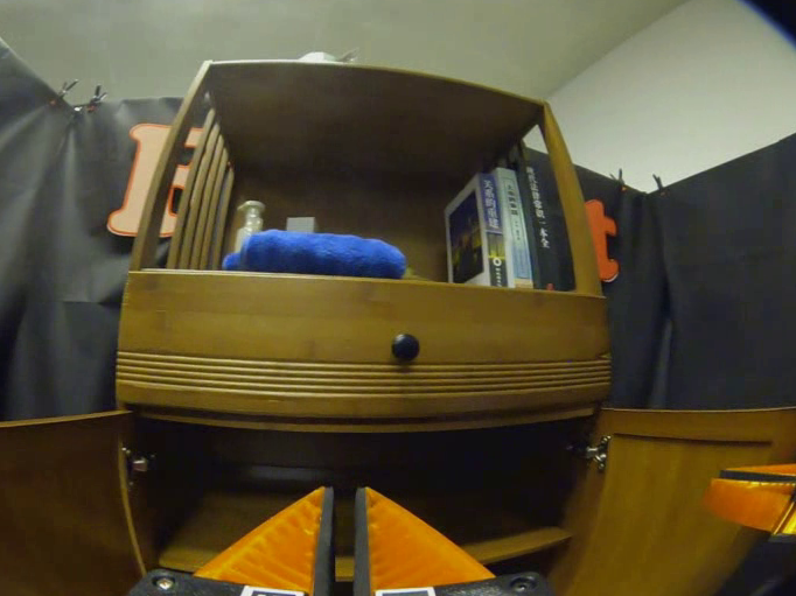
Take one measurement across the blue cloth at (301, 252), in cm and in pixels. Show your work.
Real span ≈ 17.2 cm
Edges: (241, 249), (406, 258)
Span in the image = √((406 - 241)² + (258 - 249)²) = 165 px
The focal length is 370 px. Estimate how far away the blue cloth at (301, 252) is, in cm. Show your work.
Distance from the camera = focal length · real span / span in the image = 370 · 17.2 / 165 = 38.6 cm
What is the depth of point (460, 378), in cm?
33.2
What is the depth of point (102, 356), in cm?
58.7
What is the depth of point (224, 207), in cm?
70.0
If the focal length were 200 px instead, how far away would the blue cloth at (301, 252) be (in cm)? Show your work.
Distance from the camera = focal length · real span / span in the image = 200 · 17.2 / 165 = 20.8 cm
